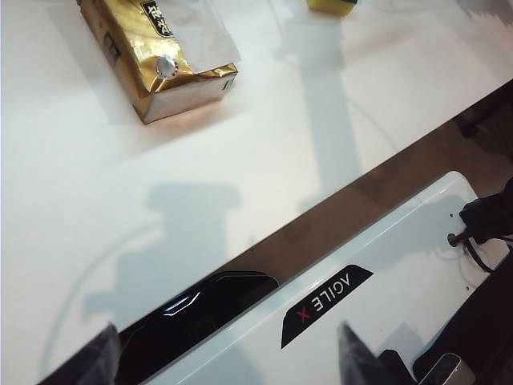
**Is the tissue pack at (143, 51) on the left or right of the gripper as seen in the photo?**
Left.

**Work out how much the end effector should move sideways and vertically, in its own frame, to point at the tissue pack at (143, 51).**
10.4 centimetres left and 3.1 centimetres up.

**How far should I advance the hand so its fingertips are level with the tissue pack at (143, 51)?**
29.0 centimetres.

